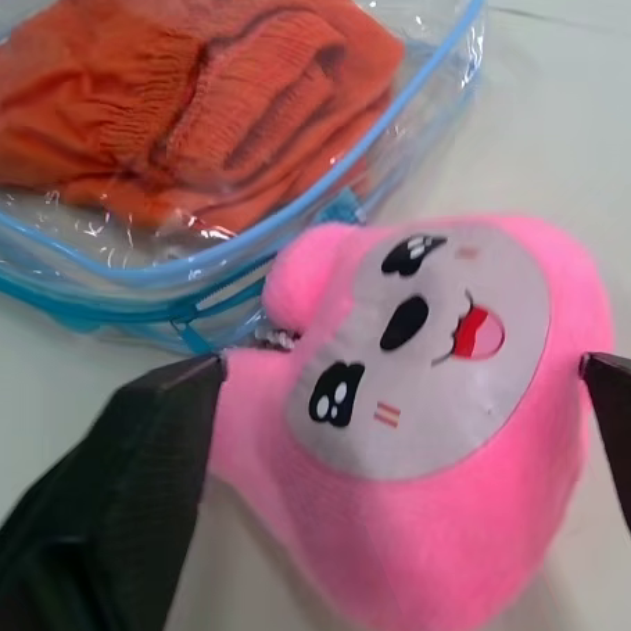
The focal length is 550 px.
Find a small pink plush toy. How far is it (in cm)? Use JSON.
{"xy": [404, 450], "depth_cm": 9.6}
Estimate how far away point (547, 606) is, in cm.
11.4
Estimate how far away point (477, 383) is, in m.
0.096
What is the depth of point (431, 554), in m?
0.090
